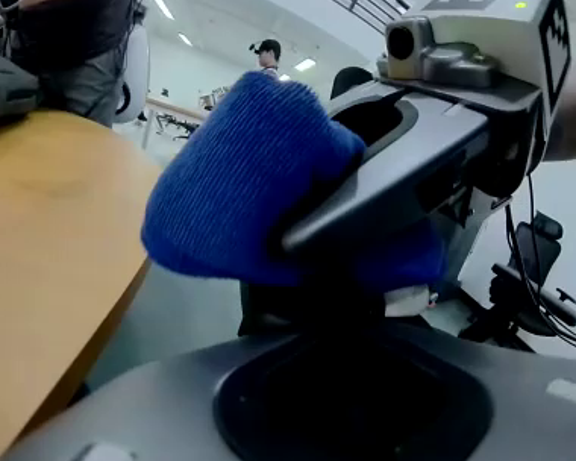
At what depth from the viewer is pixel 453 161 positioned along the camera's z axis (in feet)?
0.264

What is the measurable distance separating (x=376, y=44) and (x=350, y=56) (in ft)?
1.445

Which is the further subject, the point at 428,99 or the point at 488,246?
the point at 488,246

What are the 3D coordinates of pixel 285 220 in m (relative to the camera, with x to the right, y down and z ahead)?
(-0.001, -0.004, 0.097)

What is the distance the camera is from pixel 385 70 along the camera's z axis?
0.118 m

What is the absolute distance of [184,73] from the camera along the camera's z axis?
168.90 inches

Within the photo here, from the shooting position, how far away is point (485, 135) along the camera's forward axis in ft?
0.246

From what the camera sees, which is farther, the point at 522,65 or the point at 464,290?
the point at 464,290

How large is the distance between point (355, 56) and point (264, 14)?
1484mm

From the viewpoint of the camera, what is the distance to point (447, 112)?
0.273 ft

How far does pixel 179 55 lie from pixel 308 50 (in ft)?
9.776

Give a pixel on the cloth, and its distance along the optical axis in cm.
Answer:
(241, 191), 8.6 cm

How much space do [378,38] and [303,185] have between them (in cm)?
389.0

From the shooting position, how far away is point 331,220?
89 mm

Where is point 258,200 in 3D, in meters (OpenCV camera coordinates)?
(-0.011, -0.011, 0.089)

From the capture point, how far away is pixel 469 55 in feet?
0.251

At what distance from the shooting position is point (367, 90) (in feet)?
0.406
